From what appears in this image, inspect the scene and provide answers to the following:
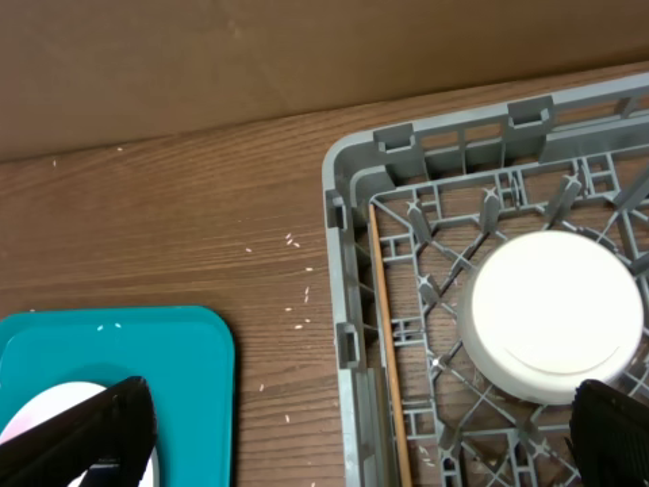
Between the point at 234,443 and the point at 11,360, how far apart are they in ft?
0.92

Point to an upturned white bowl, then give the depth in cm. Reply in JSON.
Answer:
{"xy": [555, 314], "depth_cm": 25.2}

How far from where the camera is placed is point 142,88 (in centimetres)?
42.9

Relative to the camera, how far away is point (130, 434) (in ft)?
0.29

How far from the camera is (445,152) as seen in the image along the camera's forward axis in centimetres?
34.0

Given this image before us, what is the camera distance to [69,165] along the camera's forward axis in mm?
556

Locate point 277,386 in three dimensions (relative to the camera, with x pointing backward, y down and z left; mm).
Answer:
(-397, 127, 40)

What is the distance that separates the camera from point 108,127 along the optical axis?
1.653 feet

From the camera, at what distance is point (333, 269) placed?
30.2 cm

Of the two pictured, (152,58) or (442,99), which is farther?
(442,99)

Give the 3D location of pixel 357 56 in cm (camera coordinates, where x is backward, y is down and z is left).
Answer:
(-37.7, -16.2, -3.0)

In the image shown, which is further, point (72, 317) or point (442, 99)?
point (72, 317)

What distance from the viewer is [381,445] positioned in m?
0.31

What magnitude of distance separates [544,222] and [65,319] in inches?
19.07

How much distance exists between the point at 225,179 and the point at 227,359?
0.19 m

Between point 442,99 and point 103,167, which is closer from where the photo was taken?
point 442,99

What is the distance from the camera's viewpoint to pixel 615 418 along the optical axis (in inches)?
2.95

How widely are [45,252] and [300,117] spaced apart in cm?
33.5
